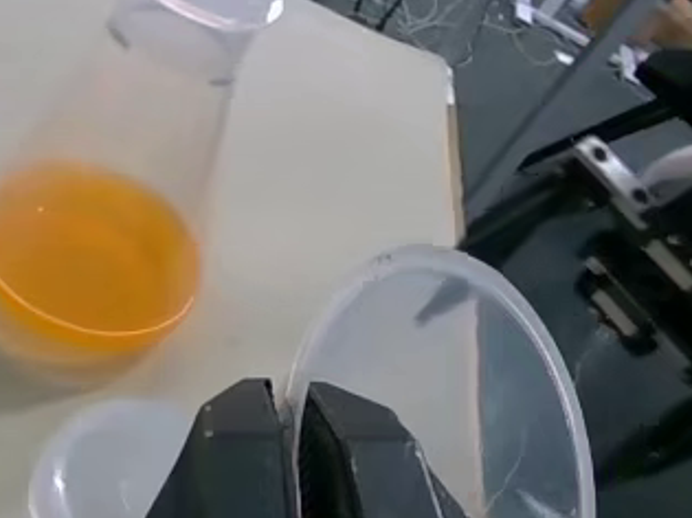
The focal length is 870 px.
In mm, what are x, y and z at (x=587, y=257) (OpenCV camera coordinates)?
(77, 1, 296)

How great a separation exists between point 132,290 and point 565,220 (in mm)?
170

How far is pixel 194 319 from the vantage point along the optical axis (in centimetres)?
36.0

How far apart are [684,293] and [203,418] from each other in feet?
0.778

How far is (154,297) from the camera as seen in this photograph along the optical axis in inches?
13.95

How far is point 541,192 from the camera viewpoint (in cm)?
30.0

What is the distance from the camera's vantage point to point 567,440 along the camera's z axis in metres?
0.151

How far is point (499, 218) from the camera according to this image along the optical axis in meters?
0.304

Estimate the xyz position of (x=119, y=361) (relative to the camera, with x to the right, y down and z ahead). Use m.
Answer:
(-0.089, 0.040, 0.329)

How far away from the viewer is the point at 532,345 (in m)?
0.151

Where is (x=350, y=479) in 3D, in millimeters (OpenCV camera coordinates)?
(0, 18, 71)

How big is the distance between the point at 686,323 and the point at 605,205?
4.5 centimetres

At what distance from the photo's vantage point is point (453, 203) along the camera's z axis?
545 millimetres

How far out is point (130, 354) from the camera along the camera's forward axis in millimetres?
334

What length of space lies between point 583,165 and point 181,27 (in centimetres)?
13.8

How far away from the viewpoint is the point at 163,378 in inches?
13.13
